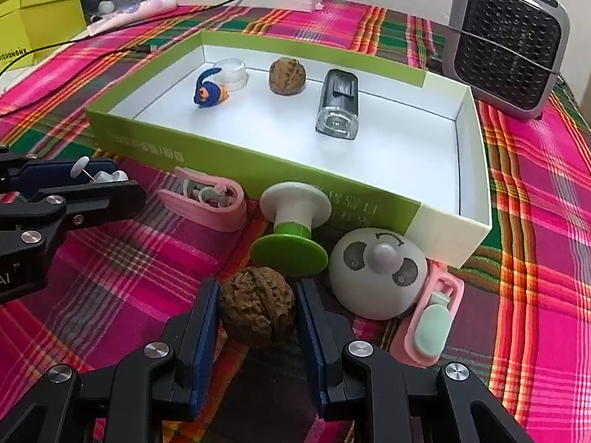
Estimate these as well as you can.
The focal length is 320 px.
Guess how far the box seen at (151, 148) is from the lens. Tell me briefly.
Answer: Close to 180 millimetres.
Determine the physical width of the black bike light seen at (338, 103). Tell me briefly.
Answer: I'd put it at 26 millimetres.
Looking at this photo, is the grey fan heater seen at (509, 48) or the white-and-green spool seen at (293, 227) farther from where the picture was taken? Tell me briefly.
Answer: It would be the grey fan heater.
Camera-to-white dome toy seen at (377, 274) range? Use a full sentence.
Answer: The camera is 126 millimetres from the white dome toy seen at (377, 274).
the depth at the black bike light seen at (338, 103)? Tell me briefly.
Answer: It's about 199 millimetres away.
